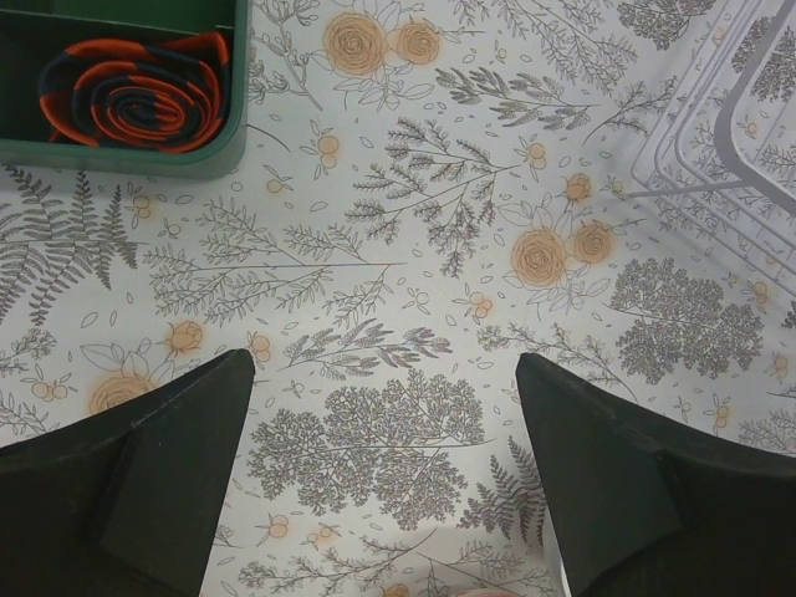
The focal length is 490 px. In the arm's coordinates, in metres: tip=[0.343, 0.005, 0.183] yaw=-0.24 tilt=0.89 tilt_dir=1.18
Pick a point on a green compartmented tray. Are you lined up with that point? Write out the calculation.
Green compartmented tray: at (37, 27)
Where the gripper would land, going straight down: (338, 329)
Offset right in the picture ≈ -0.146 m
Offset up in the picture ≈ 0.143 m
Picture right, in the arm's axes = (cos(yaw), sin(yaw)) = (cos(-0.24), sin(-0.24)) = (0.971, -0.238)
Picture up, in the arm's axes = (-sin(yaw), cos(yaw)) = (0.238, 0.971)
Move = offset right × picture right + offset up × picture up = -0.146 × (0.971, -0.238) + 0.143 × (0.238, 0.971) = (-0.108, 0.174) m
New position = tip + move = (0.343, 0.005) + (-0.108, 0.174) = (0.235, 0.179) m
Distance to move = √((-0.108)² + 0.174²) = 0.205 m
Lined up (within 0.02 m)? 0.205 ≥ 0.02, so no
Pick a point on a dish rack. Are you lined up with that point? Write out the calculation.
Dish rack: at (714, 162)
Where the gripper would land, going straight down: (338, 329)
Offset right in the picture ≈ 0.269 m
Offset up in the picture ≈ 0.121 m
Picture right, in the arm's axes = (cos(yaw), sin(yaw)) = (cos(-0.24), sin(-0.24)) = (0.971, -0.238)
Picture up, in the arm's axes = (-sin(yaw), cos(yaw)) = (0.238, 0.971)
Move = offset right × picture right + offset up × picture up = 0.269 × (0.971, -0.238) + 0.121 × (0.238, 0.971) = (0.290, 0.053) m
New position = tip + move = (0.343, 0.005) + (0.290, 0.053) = (0.633, 0.058) m
Distance to move = √(0.290² + 0.053²) = 0.295 m
Lined up (within 0.02 m)? 0.295 ≥ 0.02, so no
